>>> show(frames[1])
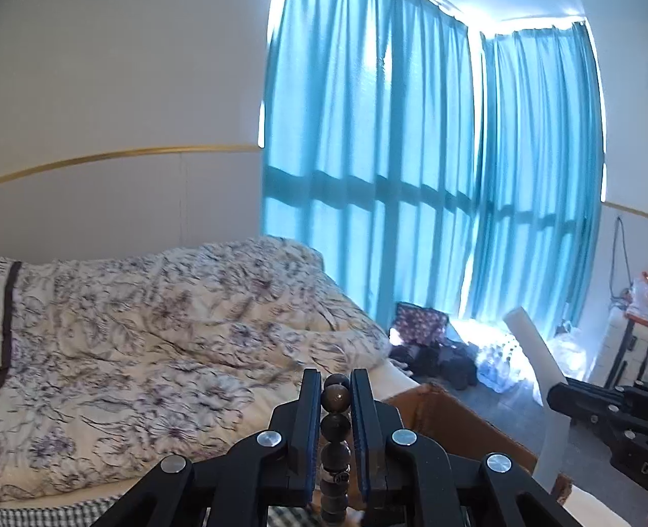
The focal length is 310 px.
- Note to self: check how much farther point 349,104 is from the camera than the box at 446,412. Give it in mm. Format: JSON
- {"estimate_mm": 1021}
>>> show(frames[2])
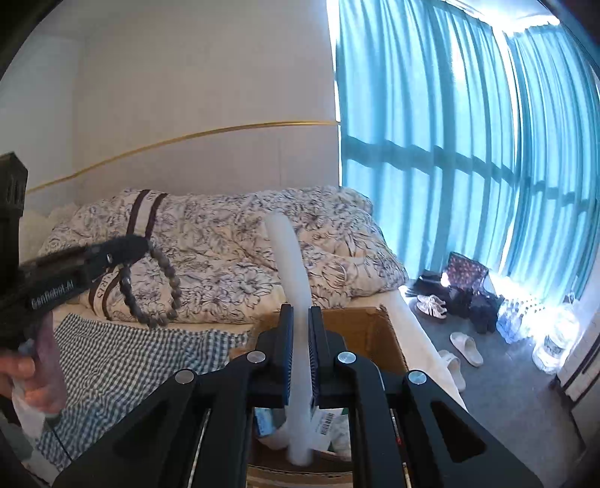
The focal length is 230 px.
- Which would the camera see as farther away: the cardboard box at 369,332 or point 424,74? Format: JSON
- {"estimate": "point 424,74"}
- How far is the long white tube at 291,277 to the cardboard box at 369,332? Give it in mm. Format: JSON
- {"estimate_mm": 332}
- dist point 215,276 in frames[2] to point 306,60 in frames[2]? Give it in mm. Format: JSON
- {"estimate_mm": 1205}
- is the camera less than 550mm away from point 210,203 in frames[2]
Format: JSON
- {"estimate": false}
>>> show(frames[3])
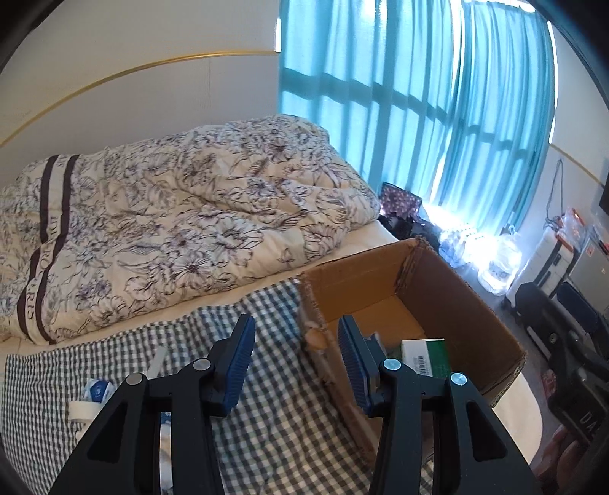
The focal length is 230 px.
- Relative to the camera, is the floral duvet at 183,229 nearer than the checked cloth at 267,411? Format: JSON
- {"estimate": false}
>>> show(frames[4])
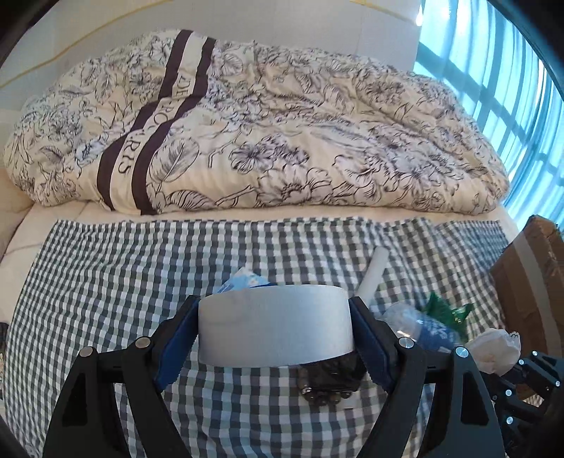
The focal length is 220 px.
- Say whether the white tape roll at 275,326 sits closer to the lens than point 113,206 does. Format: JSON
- {"estimate": true}
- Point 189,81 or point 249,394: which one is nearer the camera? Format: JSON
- {"estimate": "point 249,394"}
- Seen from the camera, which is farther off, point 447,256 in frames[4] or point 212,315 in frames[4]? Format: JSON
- {"estimate": "point 447,256 in frames[4]"}
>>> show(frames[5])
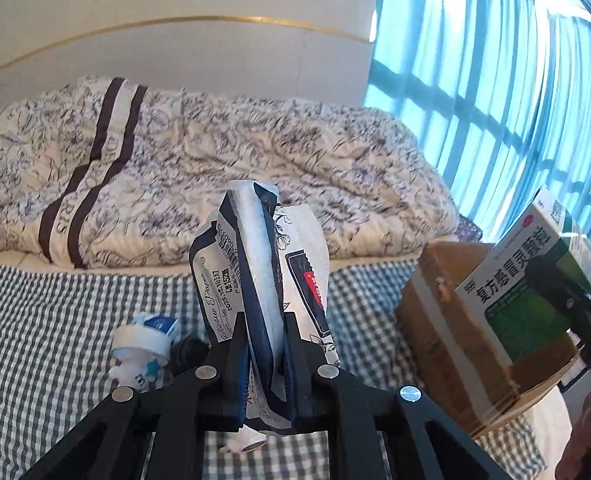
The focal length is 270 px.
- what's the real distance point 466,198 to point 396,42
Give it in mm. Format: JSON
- {"estimate_mm": 1297}
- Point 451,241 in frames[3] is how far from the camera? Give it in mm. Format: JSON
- {"estimate_mm": 1417}
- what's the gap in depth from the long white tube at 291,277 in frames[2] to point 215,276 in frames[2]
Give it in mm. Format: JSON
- {"estimate_mm": 557}
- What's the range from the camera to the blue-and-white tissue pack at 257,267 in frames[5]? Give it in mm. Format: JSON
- {"estimate_mm": 106}
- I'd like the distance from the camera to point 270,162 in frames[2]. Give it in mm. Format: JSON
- {"estimate_mm": 1203}
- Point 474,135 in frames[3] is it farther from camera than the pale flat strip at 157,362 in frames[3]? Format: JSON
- {"estimate": true}
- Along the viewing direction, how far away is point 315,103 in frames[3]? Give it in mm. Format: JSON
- {"estimate_mm": 1109}
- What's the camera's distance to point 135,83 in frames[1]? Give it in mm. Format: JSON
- {"estimate_mm": 869}
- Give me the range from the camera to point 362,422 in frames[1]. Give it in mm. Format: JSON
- {"estimate_mm": 82}
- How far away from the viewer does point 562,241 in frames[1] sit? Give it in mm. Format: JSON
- {"estimate_mm": 1574}
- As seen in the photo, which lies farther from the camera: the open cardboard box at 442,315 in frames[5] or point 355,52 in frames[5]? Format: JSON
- {"estimate": "point 355,52 in frames[5]"}
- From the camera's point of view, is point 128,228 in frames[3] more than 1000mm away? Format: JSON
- {"estimate": false}
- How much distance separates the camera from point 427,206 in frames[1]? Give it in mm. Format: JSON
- {"estimate_mm": 1897}
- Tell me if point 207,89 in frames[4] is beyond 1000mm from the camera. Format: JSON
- {"estimate": false}
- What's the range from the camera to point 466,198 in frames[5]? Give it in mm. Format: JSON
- {"estimate_mm": 1817}
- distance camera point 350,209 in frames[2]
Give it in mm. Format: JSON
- {"estimate_mm": 814}
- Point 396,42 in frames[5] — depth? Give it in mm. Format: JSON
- {"estimate_mm": 1058}
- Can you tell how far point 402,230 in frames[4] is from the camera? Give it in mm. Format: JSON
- {"estimate_mm": 305}
